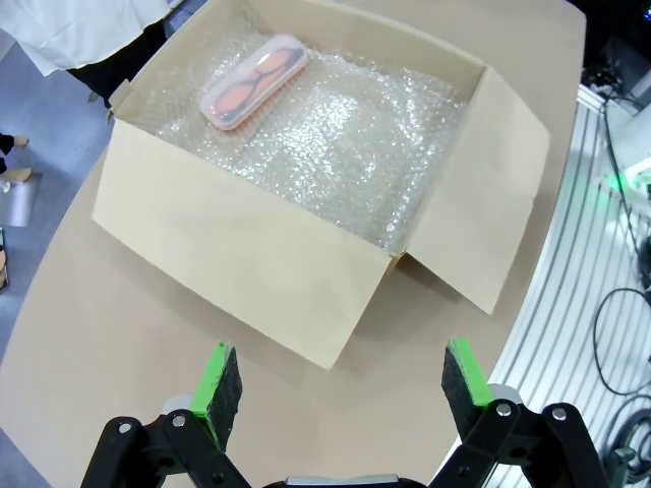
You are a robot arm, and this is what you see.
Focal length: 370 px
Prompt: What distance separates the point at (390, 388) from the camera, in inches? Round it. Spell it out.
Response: fifteen inches

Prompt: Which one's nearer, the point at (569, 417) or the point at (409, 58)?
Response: the point at (569, 417)

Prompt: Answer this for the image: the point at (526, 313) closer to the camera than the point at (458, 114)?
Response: no

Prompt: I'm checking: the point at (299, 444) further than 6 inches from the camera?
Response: yes

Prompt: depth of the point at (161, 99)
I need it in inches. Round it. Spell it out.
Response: sixteen inches

